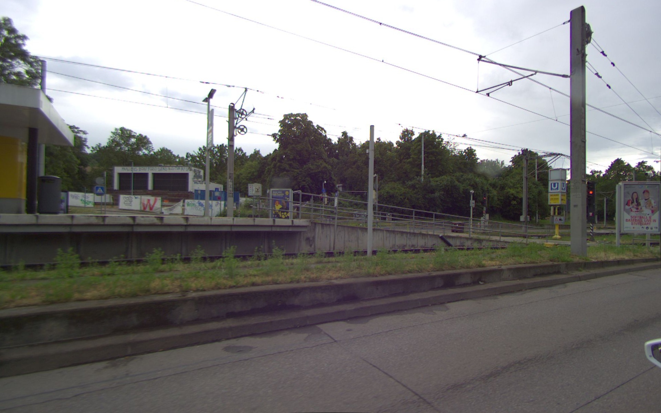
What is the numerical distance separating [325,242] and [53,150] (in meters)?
28.1

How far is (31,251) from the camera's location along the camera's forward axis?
7.73 m

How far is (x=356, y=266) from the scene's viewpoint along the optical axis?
238 inches

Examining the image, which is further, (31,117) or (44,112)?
(31,117)

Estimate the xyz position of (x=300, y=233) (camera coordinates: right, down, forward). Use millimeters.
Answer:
(-1105, 794, 11301)

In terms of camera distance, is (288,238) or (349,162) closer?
(288,238)

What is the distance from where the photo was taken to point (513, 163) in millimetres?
74284

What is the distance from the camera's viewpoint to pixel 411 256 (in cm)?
738

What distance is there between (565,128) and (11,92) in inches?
556

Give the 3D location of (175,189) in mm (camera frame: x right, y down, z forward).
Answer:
(-28491, -3444, 61151)

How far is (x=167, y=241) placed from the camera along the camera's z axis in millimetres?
9226

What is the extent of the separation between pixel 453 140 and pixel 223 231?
195ft

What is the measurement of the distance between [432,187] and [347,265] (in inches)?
1452

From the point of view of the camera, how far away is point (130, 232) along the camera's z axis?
28.8 feet

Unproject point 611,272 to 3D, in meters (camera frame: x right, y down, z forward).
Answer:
(7.36, 1.60, 8.96)

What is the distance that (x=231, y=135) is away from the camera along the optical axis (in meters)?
19.5

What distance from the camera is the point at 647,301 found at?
19.5 ft

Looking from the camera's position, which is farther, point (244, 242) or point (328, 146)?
point (328, 146)

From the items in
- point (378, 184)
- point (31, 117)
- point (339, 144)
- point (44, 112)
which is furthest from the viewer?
point (339, 144)

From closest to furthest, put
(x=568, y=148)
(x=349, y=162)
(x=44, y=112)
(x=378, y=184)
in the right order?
(x=44, y=112), (x=568, y=148), (x=378, y=184), (x=349, y=162)

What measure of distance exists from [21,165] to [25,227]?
3429 millimetres

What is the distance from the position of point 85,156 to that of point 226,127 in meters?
75.4

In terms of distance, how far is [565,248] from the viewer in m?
10.2
